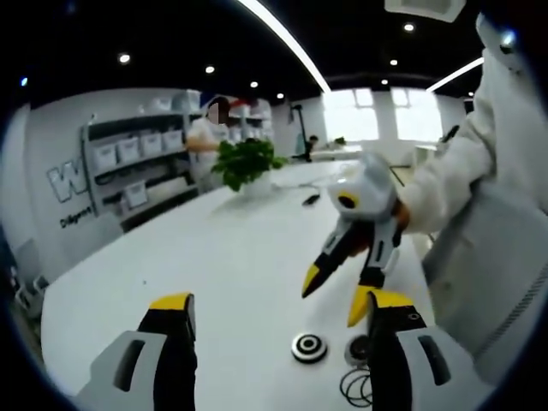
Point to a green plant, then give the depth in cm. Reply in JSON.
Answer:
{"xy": [246, 160], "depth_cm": 76.2}

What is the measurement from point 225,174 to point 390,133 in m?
4.857

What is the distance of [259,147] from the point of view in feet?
2.559

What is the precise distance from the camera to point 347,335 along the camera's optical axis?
187mm

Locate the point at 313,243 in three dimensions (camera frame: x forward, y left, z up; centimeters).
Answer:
(42.3, -8.5, -8.0)

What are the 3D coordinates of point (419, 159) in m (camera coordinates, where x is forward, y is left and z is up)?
(3.339, -3.477, 1.238)

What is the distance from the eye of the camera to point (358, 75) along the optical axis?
315.4 centimetres

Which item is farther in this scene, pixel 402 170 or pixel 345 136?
pixel 345 136

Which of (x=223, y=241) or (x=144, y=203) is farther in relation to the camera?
(x=144, y=203)

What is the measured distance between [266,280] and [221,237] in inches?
10.43

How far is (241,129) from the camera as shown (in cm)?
329.8

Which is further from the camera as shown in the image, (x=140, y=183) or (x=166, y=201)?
(x=166, y=201)

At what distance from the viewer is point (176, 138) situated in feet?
6.380

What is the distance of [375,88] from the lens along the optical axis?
3.593 metres

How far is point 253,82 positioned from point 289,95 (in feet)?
5.043

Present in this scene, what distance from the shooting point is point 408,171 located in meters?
3.579

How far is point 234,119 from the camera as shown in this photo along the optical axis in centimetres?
318.5

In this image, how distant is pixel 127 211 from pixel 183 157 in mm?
1289
